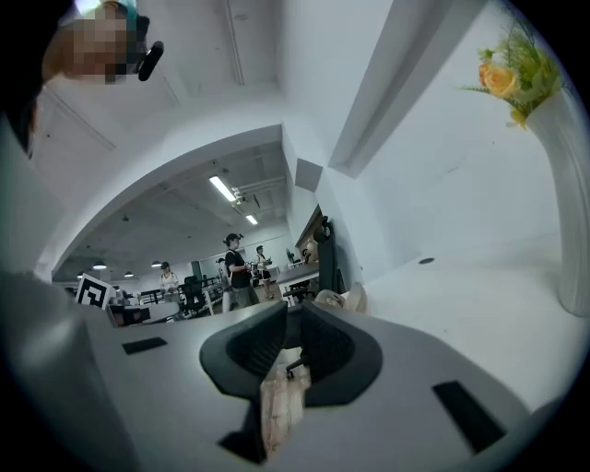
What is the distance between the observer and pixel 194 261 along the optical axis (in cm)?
430.5

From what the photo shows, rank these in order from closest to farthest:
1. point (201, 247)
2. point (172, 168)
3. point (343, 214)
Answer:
point (343, 214) → point (172, 168) → point (201, 247)

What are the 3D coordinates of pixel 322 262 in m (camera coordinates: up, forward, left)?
(-0.247, 1.167, -0.233)

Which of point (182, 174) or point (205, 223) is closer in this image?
point (182, 174)

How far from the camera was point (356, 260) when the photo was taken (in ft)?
2.780

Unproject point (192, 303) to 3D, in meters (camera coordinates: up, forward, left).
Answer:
(-1.767, 2.803, 2.586)

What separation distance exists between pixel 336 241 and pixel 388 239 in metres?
0.421

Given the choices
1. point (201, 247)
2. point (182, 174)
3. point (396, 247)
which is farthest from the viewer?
point (201, 247)

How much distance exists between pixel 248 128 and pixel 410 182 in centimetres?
135.8

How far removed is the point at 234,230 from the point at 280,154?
3.016 m

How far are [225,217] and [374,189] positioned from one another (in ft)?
15.575

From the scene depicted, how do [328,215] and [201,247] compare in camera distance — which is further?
[201,247]

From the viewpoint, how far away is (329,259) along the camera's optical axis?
36.72 inches

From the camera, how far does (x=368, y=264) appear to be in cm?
81.9

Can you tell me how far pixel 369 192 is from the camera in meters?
0.803

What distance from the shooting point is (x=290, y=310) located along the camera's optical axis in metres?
0.727

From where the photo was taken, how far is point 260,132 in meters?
1.148

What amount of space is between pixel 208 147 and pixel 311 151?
99.7 centimetres

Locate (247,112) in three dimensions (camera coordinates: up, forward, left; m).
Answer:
(1.254, 1.118, 0.490)

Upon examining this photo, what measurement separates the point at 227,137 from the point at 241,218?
12.282 feet

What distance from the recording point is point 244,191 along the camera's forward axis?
3.293 m

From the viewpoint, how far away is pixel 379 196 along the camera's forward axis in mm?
725
